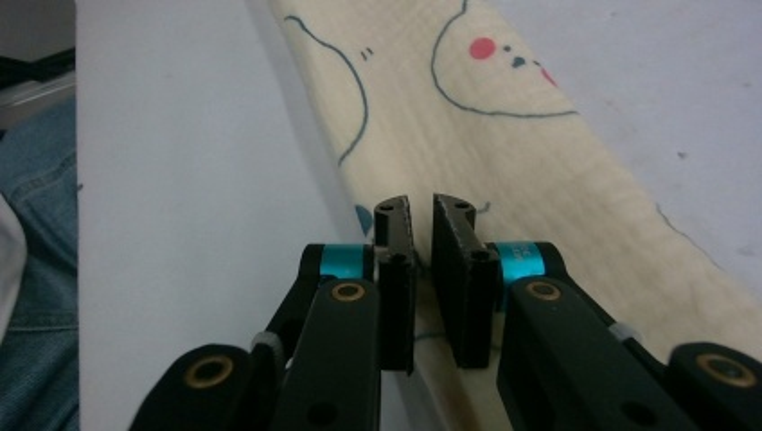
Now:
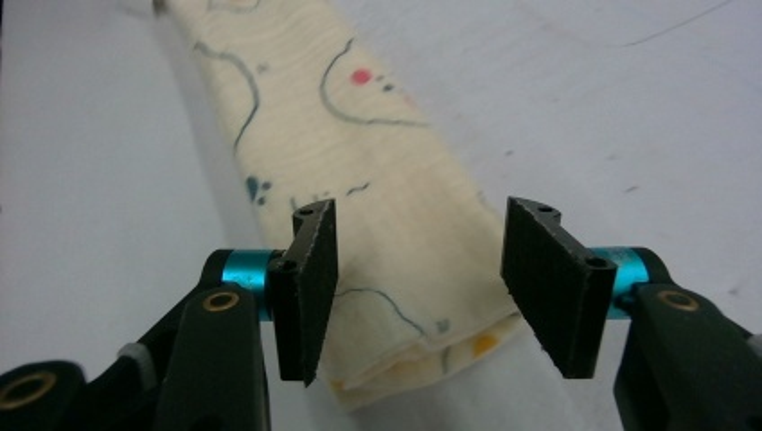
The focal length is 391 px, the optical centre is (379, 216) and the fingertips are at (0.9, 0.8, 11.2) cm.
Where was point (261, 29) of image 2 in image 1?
out of view
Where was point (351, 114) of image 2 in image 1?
[469, 100]
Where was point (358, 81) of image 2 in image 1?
[478, 55]
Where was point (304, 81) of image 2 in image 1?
[409, 57]
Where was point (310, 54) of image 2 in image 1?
[416, 19]
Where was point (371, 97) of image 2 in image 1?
[494, 77]
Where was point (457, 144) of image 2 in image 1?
[610, 139]
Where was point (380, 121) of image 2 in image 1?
[507, 109]
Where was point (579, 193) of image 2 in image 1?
out of view
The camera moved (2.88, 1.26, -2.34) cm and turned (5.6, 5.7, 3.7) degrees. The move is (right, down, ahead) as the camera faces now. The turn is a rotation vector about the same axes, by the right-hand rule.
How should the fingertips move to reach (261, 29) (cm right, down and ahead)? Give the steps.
Match in image 1: out of view, so can't triangulate
Estimated depth ~ 19.0 cm
Right of the camera = (x - centre x) * depth / focal length = (261 - 379) * 19.0 / 391 = -5.7 cm
Down from the camera = (y - centre y) * depth / focal length = (29 - 216) * 19.0 / 391 = -9.1 cm
Offset = (right, down, depth) - fingertips = (-5.7, -9.1, 19.0) - (0.9, 0.8, 11.2) = (-6.6, -9.9, 7.8) cm
Between the fingers? no
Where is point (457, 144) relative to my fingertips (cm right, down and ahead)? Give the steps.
Match in image 1: (610, 139)
Lens distortion: small
Without the rotation = (610, 139) rotated by (-5.6, -5.7, -3.7) degrees = (553, 168)
Parallax in x = 553 - 457 = 96 px
Pixels from centre = 553 - 379 = 174 px
Depth = (focal length * move right - pixels from centre * move ahead) / parallax = (391 * 2.88 - 174 * (-2.34)) / 96 = (1126.08 - (-407.16)) / 96 = 1533.24 / 96 = 16.0 cm
Right of the camera = (x - centre x) * depth / focal length = (457 - 379) * 16.0 / 391 = 3.2 cm
Down from the camera = (y - centre y) * depth / focal length = (144 - 216) * 16.0 / 391 = -2.9 cm
Offset = (right, down, depth) - fingertips = (3.2, -2.9, 16.0) - (0.9, 0.8, 11.2) = (2.3, -3.7, 4.8) cm
Between the fingers? no
